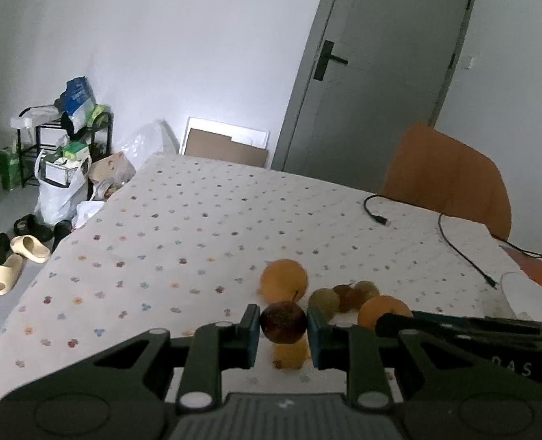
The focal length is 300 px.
<question>What is the depth value of the orange chair near (451, 176) in centimetres?</question>
<answer>74.1 cm</answer>
<question>Depth of the small orange near (291, 356) from the viewer in centimetres?</question>
<answer>18.4 cm</answer>
<question>Say the depth of the dark red apple near (283, 320). (Unit: centimetres)</question>
<answer>13.3 cm</answer>
<question>Could you estimate how far the spot at pixel (246, 135) is from the camera in centimetres?</question>
<answer>162.7 cm</answer>
<question>What's the distance from my viewpoint to the spot at pixel (53, 366) in centimetres?</question>
<answer>13.6 cm</answer>
<question>Determine the distance from the white plate near (532, 306) to the spot at pixel (53, 366). (Unit: centimetres)</question>
<answer>55.0 cm</answer>
